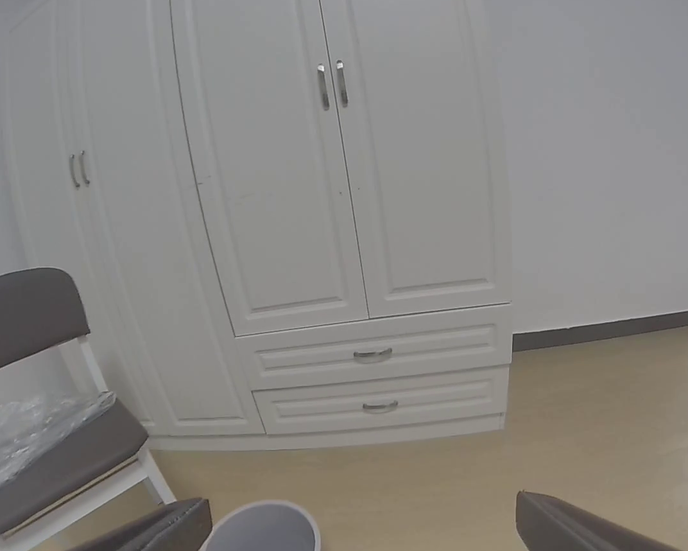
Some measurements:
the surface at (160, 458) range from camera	107.3cm
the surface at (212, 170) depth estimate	85.0cm
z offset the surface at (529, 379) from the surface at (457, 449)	29.1cm
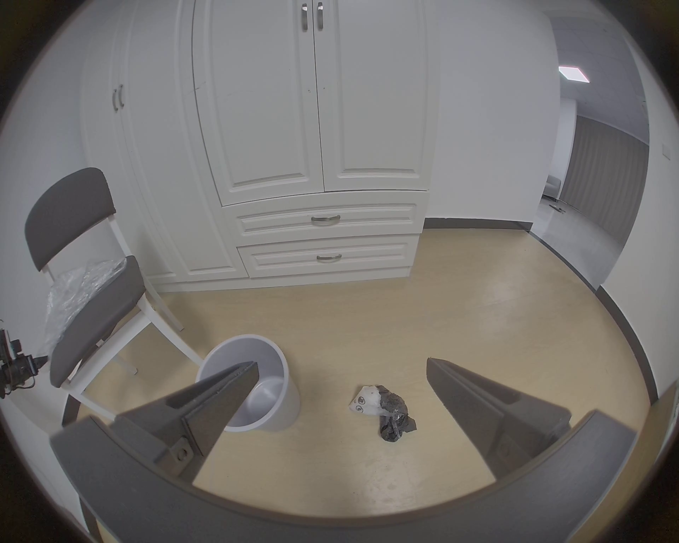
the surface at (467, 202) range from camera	119.2cm
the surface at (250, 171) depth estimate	54.5cm
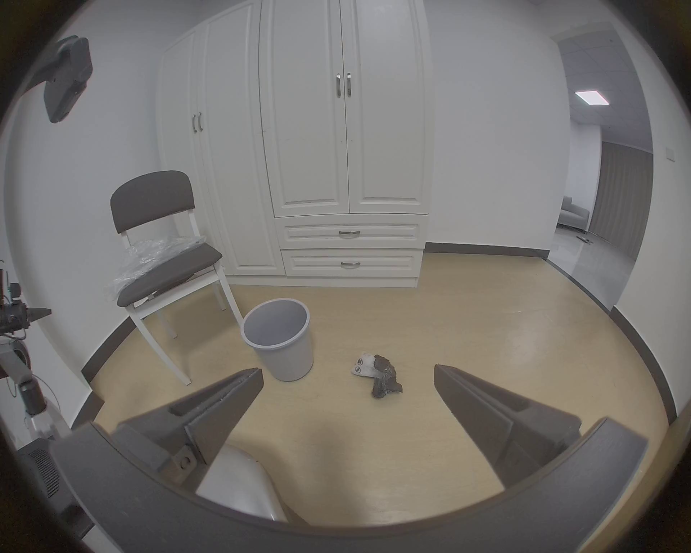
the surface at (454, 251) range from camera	150.4cm
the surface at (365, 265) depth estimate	104.1cm
